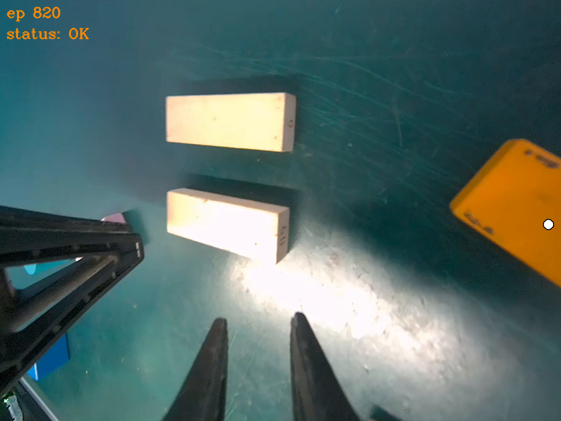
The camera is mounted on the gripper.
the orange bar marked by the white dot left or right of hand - Right
